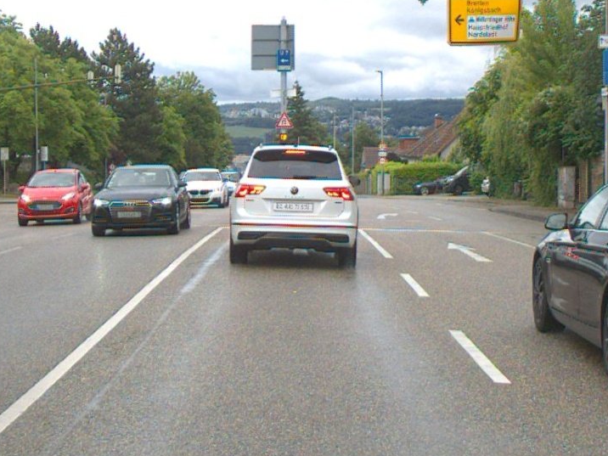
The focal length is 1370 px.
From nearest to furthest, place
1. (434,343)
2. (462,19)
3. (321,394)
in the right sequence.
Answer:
1. (321,394)
2. (434,343)
3. (462,19)

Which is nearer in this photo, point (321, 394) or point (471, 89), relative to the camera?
point (321, 394)

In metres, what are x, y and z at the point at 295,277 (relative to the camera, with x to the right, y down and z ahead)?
(-0.12, 0.59, 17.40)

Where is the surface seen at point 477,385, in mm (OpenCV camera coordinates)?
(1194, 1034, 9539)

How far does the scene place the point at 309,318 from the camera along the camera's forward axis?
13273mm

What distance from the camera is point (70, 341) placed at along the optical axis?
11.4 m

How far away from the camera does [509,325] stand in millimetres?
13042

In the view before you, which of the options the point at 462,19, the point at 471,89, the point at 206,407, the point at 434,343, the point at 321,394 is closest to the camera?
the point at 206,407

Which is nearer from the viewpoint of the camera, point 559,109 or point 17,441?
point 17,441

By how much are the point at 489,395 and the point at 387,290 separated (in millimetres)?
7252

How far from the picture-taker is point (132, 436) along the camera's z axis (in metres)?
7.68

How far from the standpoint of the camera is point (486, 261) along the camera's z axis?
21.3 metres

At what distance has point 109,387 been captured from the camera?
9252 mm

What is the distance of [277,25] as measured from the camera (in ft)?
207

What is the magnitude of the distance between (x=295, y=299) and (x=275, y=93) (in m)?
48.7

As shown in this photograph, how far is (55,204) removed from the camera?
3679 centimetres

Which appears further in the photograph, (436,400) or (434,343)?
(434,343)

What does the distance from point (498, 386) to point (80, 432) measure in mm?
3159

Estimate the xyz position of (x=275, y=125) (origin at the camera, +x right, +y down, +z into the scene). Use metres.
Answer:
(-1.29, -4.48, 62.42)

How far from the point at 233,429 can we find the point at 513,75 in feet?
179

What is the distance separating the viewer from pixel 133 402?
8.65 metres

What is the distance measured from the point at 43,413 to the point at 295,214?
10.6 m

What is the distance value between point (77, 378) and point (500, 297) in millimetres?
7287
